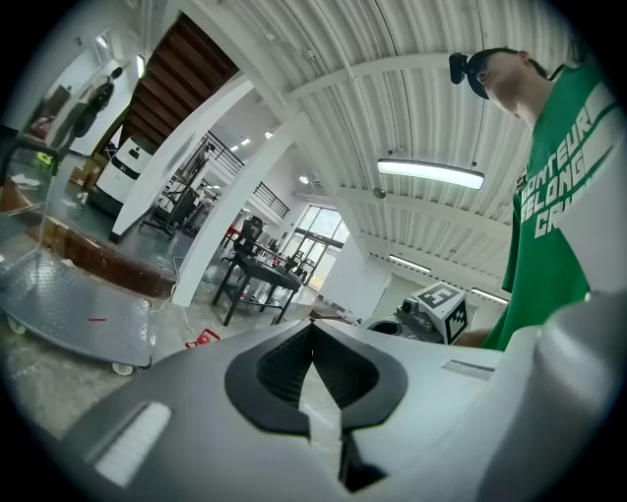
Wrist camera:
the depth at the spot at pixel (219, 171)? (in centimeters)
It's about 538.0 cm away.

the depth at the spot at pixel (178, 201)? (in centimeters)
It's about 194.3 cm away.

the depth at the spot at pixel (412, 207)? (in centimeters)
It's about 205.2 cm away.

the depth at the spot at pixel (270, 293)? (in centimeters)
It's about 249.2 cm away.

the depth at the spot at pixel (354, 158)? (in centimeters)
It's about 201.3 cm away.

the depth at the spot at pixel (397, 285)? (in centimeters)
It's about 496.7 cm away.

